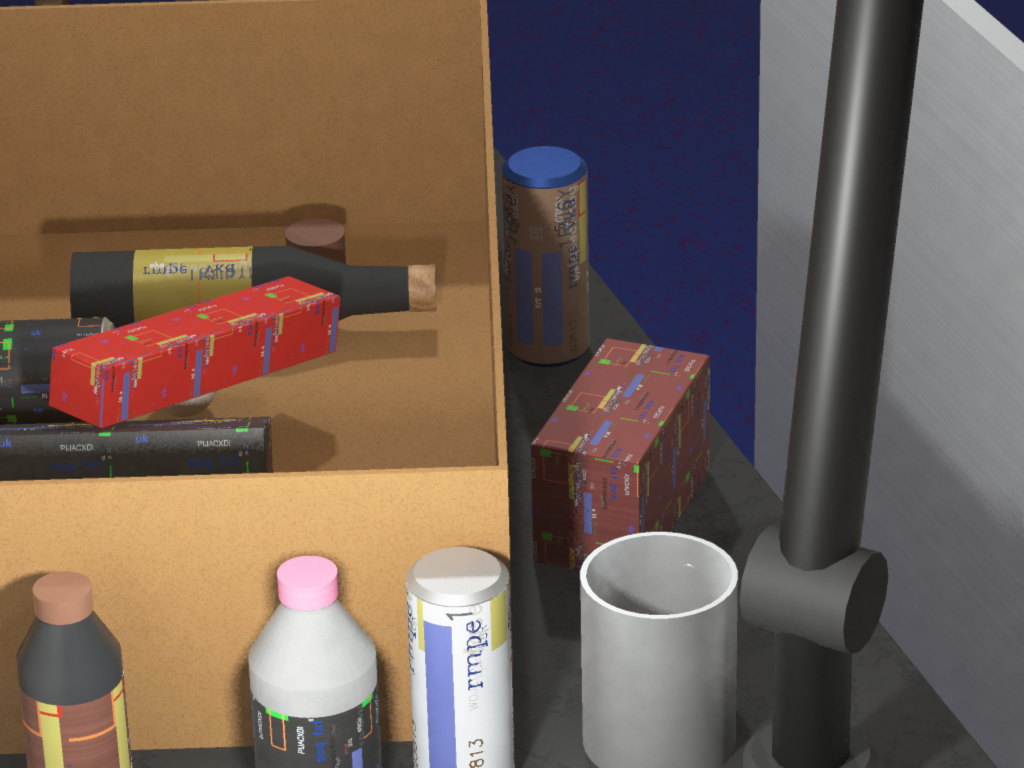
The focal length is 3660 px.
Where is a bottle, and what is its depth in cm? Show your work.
Location: (71, 681)
Edge pixels: (18, 676), (122, 667)
Size in the image = sqrt((122 - 18)^2 + (676 - 667)^2) = 104 px
True size ≈ 5.3 cm
Depth = focal length * true size / size in the image = 3660 * 5.3 / 104 = 186.5 cm
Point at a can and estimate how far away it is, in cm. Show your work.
Location: (546, 255)
Edge pixels: (544, 146), (547, 366)
Size in the image = sqrt((547 - 544)^2 + (366 - 146)^2) = 220 px
True size ≈ 14.0 cm
Depth = focal length * true size / size in the image = 3660 * 14.0 / 220 = 232.9 cm
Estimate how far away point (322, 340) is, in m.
2.239
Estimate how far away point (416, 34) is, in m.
2.417
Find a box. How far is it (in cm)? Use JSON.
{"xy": [620, 450], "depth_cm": 207.5}
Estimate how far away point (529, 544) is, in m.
2.141
